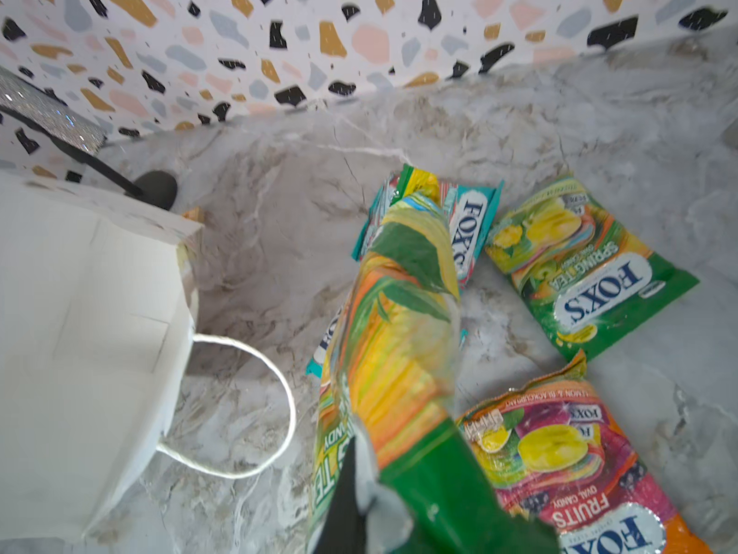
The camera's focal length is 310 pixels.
<question>Okay, the point at (405, 71) versus the point at (525, 181): which one's closer to the camera? Format: JSON</question>
<answer>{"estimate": "point at (525, 181)"}</answer>
<question>Depth to the point at (76, 68), please. Use inches. Format: JSON</question>
<answer>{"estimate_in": 21.6}</answer>
<question>What's the as-the-crow-flies distance from the point at (584, 72) to the point at (424, 72)? Use inches. Format: JSON</question>
<answer>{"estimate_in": 8.8}</answer>
